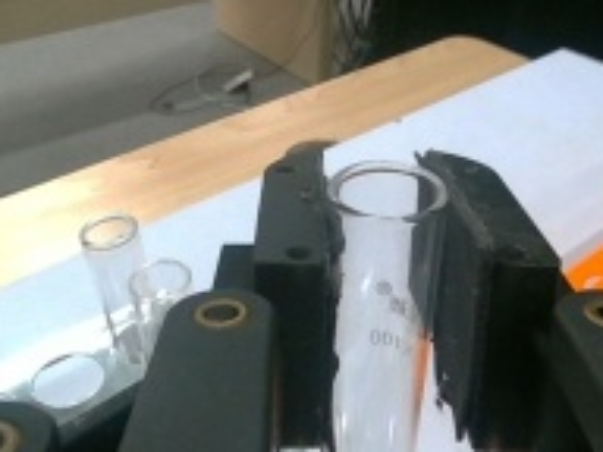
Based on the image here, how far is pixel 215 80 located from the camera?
2.014 meters

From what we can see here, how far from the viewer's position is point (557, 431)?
0.079m

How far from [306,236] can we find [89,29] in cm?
244.4

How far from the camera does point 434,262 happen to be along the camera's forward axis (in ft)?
0.300

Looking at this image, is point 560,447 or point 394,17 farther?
point 394,17

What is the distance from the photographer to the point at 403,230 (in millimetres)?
88

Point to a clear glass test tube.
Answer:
[381, 343]

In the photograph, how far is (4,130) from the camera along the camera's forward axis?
5.800ft

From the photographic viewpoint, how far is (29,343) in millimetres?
292

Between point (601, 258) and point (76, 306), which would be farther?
point (76, 306)

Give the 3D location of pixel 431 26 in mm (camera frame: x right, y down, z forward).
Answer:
(274, -419, 1415)

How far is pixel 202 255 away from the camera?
1.117 ft

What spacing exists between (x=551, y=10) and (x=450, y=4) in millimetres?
212

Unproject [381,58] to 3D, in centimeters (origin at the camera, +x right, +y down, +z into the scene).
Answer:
(17.5, -36.7, 147.3)

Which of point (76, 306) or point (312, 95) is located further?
point (312, 95)

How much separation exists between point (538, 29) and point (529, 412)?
4.397ft

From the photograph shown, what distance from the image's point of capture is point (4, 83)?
78.42 inches

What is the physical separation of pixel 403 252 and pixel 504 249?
0.014 metres
